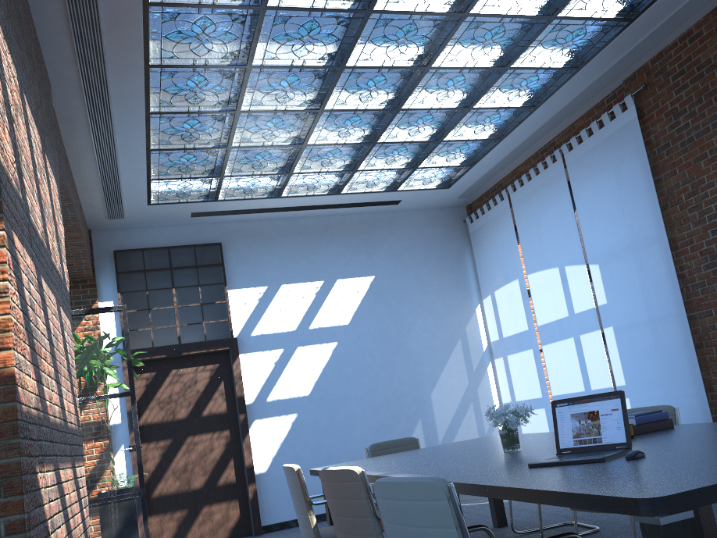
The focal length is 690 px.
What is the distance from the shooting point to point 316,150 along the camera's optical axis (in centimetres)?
741

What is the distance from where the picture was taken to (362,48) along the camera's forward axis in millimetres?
5551

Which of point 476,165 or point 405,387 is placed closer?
point 476,165

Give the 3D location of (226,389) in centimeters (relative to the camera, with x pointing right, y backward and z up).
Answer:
(-166, -874, -152)

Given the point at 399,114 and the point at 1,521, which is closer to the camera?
the point at 1,521

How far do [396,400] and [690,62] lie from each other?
5.36 m

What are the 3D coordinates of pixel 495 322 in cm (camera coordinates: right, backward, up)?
(191, -958, -74)

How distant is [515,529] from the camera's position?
19.6ft

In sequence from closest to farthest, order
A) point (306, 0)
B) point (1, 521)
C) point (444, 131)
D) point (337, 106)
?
point (1, 521), point (306, 0), point (337, 106), point (444, 131)

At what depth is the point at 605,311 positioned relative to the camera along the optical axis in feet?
23.9

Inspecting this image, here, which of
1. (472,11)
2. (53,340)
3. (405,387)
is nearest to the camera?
(53,340)

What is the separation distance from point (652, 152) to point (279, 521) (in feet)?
19.6

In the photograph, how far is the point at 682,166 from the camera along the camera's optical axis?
6.22 metres

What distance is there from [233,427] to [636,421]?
19.0 ft

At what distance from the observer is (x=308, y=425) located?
8.85 m

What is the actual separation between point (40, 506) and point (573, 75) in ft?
19.0

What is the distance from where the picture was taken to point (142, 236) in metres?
8.88

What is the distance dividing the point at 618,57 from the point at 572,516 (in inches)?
165

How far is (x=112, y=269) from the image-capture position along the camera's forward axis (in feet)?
28.5

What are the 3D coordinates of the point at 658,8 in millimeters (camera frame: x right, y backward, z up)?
(2432, -5644, 2104)

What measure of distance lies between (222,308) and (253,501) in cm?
244

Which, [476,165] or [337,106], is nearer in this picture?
[337,106]

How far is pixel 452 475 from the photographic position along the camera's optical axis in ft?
11.1
